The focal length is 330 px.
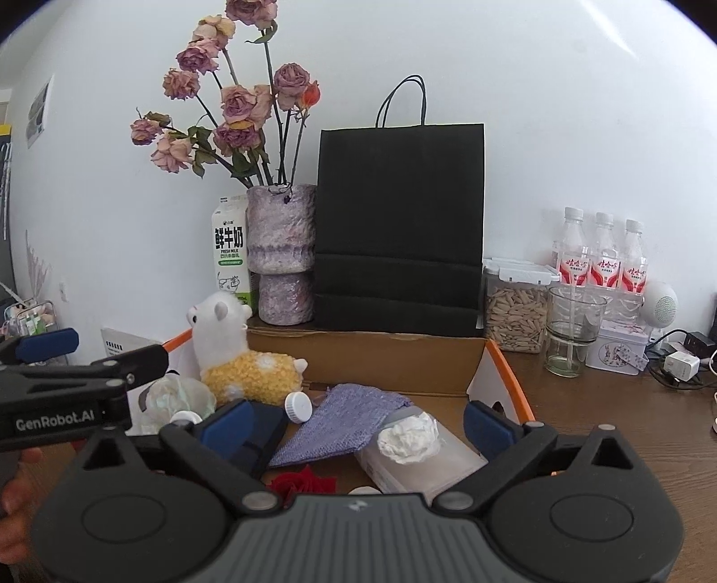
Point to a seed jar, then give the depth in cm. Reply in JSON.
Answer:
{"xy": [516, 309], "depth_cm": 43.9}

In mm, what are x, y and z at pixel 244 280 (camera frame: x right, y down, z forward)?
(-213, -81, 593)

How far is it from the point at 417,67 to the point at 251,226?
16.17 inches

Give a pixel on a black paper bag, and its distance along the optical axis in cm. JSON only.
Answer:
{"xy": [399, 224], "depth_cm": 45.8}

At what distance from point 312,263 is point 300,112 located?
25.5 centimetres

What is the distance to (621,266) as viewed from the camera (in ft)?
1.374

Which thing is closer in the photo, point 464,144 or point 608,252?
point 464,144

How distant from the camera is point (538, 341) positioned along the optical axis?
1.460ft

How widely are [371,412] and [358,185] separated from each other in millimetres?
345

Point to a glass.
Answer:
(574,327)

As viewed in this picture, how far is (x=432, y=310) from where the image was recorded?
0.474m

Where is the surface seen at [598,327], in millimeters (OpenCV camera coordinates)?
(311, 4, 355)

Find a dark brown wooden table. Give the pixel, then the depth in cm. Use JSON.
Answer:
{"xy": [596, 399], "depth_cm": 32.6}

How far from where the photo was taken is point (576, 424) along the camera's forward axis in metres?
0.288

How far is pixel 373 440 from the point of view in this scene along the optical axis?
0.720 ft

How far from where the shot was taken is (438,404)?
339 millimetres

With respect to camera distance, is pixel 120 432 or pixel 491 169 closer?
pixel 120 432

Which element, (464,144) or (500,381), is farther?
(464,144)

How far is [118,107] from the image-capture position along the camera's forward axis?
665mm

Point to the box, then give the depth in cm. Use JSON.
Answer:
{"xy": [386, 359], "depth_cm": 34.8}

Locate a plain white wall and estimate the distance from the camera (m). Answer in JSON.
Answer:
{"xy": [560, 111], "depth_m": 0.402}

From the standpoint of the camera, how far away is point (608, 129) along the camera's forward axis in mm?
379

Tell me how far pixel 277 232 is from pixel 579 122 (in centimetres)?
55.3
